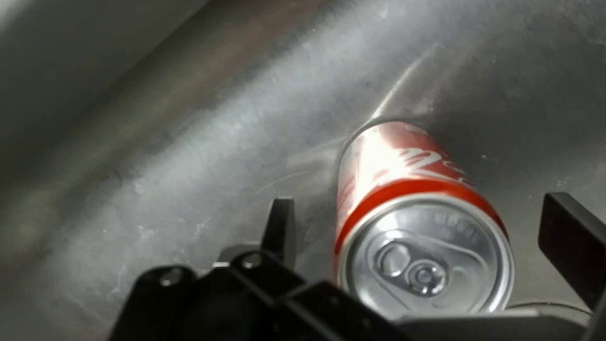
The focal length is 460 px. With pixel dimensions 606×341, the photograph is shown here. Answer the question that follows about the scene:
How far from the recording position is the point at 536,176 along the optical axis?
23.3cm

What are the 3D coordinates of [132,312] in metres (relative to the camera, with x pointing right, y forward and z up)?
(-0.036, 0.100, -0.030)

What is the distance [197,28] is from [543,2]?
6.36 inches

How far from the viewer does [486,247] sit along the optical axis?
14.0 cm

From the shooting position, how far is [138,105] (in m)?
0.225

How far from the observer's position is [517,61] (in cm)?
21.8

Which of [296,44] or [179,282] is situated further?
[296,44]

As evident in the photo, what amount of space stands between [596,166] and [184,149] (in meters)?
0.211

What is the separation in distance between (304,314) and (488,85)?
0.175 metres

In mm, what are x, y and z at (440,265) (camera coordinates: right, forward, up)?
(43, 143, -30)

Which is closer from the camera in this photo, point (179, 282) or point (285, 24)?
point (179, 282)

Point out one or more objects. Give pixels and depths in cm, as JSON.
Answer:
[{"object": "red can", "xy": [414, 202], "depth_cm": 14.0}]

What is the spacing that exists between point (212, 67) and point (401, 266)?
137mm

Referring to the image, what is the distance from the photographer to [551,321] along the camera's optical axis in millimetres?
94

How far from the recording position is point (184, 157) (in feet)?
0.783

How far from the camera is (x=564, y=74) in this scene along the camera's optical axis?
0.217 metres

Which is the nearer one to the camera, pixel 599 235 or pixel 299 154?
pixel 599 235

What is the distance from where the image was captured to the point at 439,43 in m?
0.219
